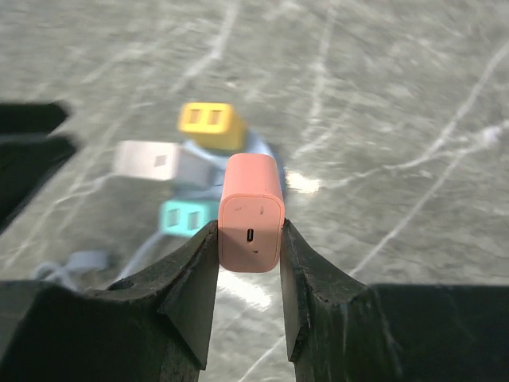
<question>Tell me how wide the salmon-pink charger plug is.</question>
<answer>27 mm</answer>
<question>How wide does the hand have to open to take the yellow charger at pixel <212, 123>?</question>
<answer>54 mm</answer>
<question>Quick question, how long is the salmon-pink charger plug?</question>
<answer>57 mm</answer>
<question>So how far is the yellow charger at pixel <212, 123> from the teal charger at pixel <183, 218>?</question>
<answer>74 mm</answer>
